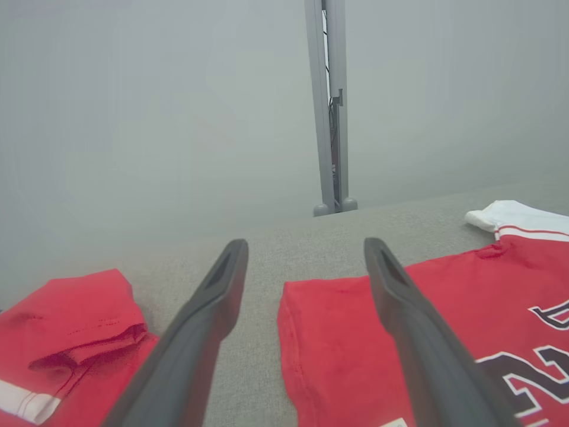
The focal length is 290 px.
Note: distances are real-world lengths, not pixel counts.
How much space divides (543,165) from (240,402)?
37.73 inches

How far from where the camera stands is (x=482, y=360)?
0.693 ft

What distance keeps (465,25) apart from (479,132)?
9.96 inches

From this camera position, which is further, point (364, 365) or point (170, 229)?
point (170, 229)

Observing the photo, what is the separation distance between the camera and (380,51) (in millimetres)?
585

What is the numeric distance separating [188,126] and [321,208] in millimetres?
365

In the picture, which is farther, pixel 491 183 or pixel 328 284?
pixel 491 183

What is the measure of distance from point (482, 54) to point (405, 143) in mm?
249

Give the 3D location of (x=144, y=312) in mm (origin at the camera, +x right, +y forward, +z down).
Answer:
(-147, 325, 106)

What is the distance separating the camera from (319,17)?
21.68 inches

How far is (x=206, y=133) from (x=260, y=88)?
0.493 ft

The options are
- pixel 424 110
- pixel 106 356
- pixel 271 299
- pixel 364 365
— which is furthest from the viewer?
pixel 424 110

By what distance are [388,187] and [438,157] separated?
5.76 inches

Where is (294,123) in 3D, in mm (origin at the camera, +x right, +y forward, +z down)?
(21, 645, -196)

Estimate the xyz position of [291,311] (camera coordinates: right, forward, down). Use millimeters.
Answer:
(7, 276, 91)

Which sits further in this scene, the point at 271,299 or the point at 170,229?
the point at 170,229

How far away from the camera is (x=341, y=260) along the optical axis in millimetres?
344

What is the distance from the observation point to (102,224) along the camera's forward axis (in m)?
0.738

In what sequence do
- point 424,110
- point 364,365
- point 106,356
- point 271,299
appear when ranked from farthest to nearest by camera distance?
point 424,110, point 271,299, point 106,356, point 364,365

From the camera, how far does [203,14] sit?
0.534 meters

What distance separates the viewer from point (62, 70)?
56.3cm

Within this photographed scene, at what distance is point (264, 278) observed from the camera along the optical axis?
1.118 feet

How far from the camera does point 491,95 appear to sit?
639mm
